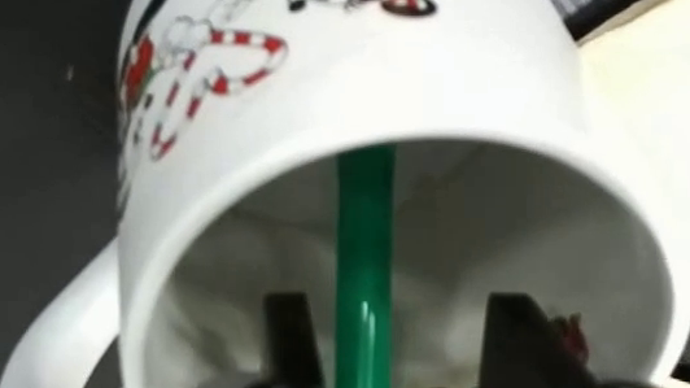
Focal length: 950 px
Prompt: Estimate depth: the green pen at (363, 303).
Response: 0.185 meters.

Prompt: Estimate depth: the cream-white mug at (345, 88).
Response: 0.134 meters.

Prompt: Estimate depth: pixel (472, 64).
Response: 0.142 meters.

